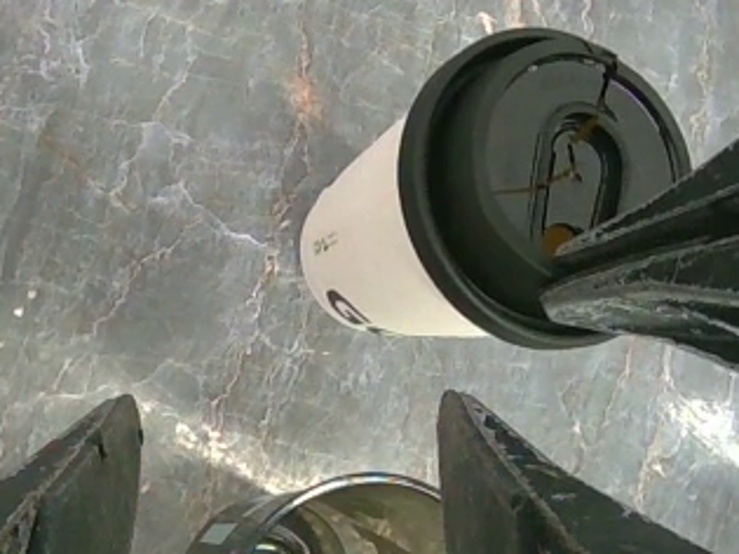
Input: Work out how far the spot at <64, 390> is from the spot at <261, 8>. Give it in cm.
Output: Close to 16.5 centimeters.
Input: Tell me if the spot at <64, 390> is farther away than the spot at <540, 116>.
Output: Yep.
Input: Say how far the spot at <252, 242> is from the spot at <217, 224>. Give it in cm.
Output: The distance is about 1.5 centimeters.
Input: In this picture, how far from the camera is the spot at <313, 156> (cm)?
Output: 35.8 centimeters from the camera.
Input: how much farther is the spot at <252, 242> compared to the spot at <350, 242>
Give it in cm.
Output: 5.5 centimeters behind.
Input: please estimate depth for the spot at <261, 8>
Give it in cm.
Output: It's about 35.8 centimeters away.
